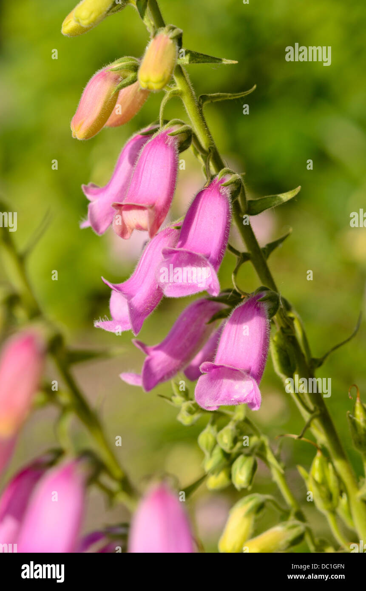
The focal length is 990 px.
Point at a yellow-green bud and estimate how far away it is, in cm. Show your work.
Location: (276, 538)
Opposite edges: (243, 550), (305, 528)
Size in pixels = sqrt((305 - 243)^2 + (550 - 528)^2) = 66 px
True size ≈ 2.5 cm
Distance from the camera = focal length * true size / size in pixels = 990 * 2.5 / 66 = 37.5 cm
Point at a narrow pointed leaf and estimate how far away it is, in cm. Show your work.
Location: (202, 59)
Opposite edges: (180, 57), (237, 62)
Size in pixels = sqrt((237 - 180)^2 + (62 - 57)^2) = 57 px
True size ≈ 2.1 cm
Distance from the camera = focal length * true size / size in pixels = 990 * 2.1 / 57 = 36.5 cm
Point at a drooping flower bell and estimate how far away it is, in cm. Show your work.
Location: (199, 245)
Opposite edges: (179, 296), (224, 177)
Size in pixels = sqrt((224 - 179)^2 + (296 - 177)^2) = 127 px
True size ≈ 4.6 cm
Distance from the camera = focal length * true size / size in pixels = 990 * 4.6 / 127 = 35.9 cm
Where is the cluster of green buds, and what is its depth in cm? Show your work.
Location: (228, 454)
Opposite edges: (236, 407), (237, 490)
Size in pixels = sqrt((237 - 236)^2 + (490 - 407)^2) = 83 px
True size ≈ 3.2 cm
Distance from the camera = focal length * true size / size in pixels = 990 * 3.2 / 83 = 38.2 cm
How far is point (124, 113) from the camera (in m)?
0.39
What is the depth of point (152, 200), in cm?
36.2
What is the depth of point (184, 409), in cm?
38.4
